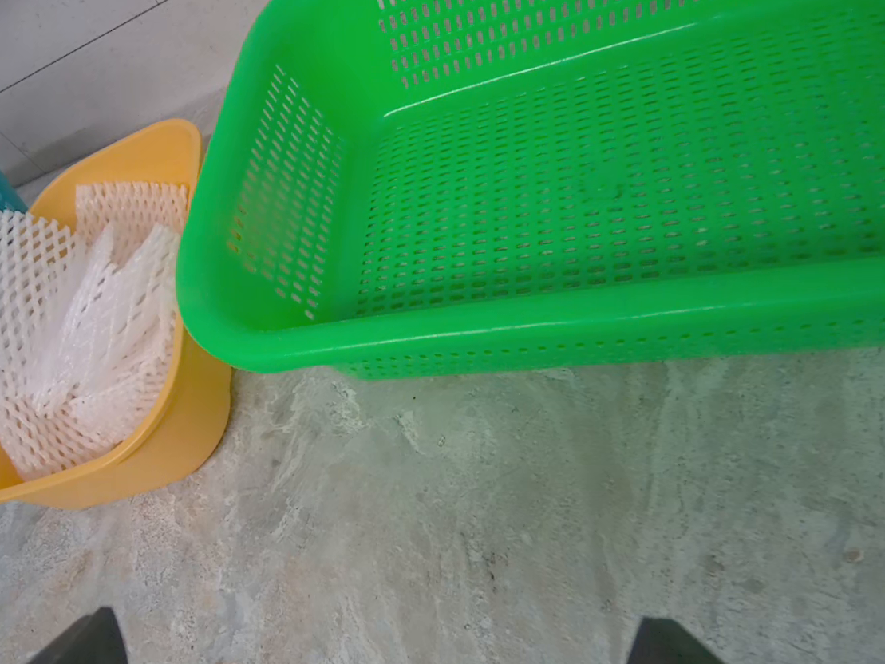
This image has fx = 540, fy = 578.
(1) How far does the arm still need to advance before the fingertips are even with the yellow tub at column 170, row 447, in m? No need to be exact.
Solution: Approx. 0.17 meters.
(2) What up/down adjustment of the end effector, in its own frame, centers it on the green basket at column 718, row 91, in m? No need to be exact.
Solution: 0.07 meters up.
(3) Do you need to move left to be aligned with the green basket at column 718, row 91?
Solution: Nope.
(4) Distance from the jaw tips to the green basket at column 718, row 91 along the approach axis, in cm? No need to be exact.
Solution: Approx. 25 centimeters.
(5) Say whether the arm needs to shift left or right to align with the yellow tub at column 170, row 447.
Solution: Left.
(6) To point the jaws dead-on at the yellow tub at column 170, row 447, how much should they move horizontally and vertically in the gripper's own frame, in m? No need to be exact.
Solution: 0.11 meters left and 0.09 meters down.
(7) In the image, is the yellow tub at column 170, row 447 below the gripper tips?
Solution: Nope.
